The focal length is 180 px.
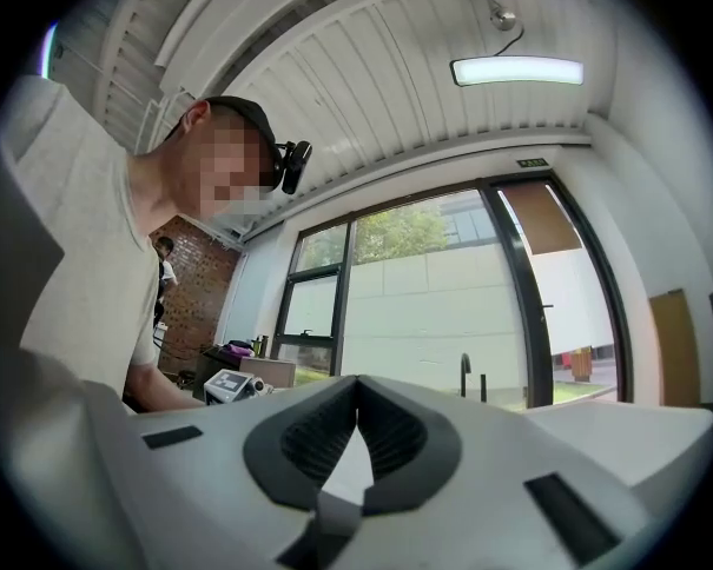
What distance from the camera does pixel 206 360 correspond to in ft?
3.41

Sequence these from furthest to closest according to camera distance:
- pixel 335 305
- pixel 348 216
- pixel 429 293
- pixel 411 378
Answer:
1. pixel 348 216
2. pixel 335 305
3. pixel 429 293
4. pixel 411 378

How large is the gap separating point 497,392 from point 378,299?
4.141ft

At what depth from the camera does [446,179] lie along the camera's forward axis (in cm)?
170.8

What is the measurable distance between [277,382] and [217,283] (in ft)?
9.34

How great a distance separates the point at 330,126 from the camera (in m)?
1.52

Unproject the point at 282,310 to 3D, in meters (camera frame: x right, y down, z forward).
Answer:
(-1.013, 0.345, 2.293)

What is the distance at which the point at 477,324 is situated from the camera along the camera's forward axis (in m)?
1.20

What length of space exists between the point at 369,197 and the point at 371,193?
66 millimetres

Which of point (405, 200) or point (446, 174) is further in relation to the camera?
point (405, 200)

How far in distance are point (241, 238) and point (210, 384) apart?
3772 millimetres

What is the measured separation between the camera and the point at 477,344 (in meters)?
1.15

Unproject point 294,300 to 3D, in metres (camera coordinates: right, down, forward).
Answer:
(-0.845, 0.215, 2.310)

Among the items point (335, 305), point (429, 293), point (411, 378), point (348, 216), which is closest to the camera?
point (411, 378)

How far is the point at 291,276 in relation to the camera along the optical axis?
2461 mm

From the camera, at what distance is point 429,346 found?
1.32 metres

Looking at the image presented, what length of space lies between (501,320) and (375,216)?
180.2 centimetres

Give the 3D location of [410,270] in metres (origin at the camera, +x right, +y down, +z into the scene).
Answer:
(0.524, -0.143, 1.669)

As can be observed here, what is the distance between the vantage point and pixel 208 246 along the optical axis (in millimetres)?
2756

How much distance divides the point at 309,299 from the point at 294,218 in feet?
4.41

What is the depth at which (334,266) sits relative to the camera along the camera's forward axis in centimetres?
210.8

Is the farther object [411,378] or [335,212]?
[335,212]

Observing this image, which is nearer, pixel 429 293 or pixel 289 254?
pixel 429 293
